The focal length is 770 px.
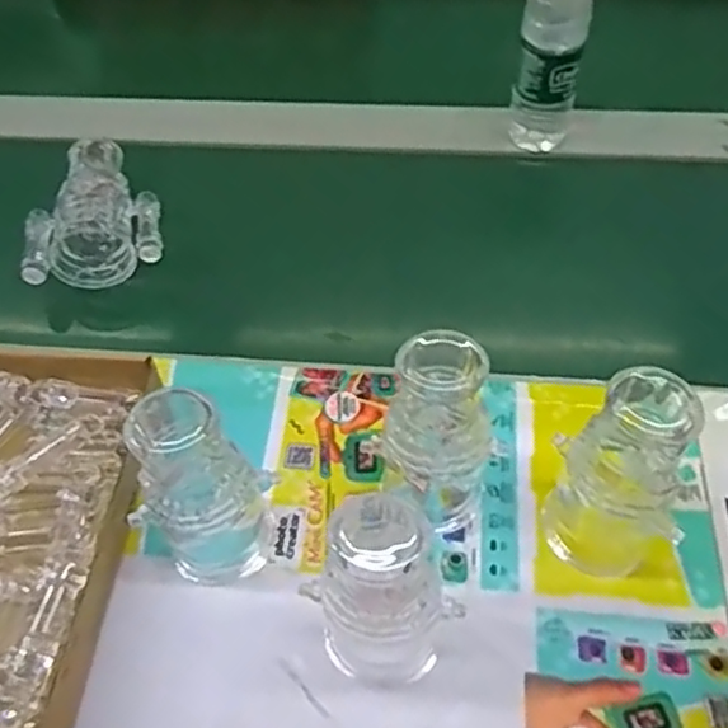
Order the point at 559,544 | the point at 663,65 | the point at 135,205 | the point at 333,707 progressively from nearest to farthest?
the point at 333,707 → the point at 559,544 → the point at 135,205 → the point at 663,65

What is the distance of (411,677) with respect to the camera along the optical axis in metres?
0.53

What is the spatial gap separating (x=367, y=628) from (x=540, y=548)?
190 mm

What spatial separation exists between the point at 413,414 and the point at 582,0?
0.48 meters

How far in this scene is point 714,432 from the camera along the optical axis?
619mm

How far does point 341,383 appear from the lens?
2.182 feet

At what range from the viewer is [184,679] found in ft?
1.74

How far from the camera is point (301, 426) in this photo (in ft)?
2.10

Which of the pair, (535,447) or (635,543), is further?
(535,447)

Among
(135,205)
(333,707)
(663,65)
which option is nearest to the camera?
(333,707)

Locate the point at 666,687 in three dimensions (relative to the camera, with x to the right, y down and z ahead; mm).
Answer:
(201, 215, 516)

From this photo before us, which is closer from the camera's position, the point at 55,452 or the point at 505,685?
the point at 505,685

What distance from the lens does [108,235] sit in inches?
29.72

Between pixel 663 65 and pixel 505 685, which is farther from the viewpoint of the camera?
pixel 663 65

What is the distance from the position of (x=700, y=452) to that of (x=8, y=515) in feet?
1.77

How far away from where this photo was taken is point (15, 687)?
0.50 metres

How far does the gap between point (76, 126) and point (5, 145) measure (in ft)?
0.51

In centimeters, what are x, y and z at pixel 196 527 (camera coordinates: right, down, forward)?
(-10.7, 10.5, 49.4)

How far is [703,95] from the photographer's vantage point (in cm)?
120.0

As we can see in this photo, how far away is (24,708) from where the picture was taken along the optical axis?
49.0cm

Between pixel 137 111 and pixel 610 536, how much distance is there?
0.75 meters

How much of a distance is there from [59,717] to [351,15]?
1041mm

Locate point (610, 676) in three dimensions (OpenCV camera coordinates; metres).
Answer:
(0.165, 0.210, 0.521)
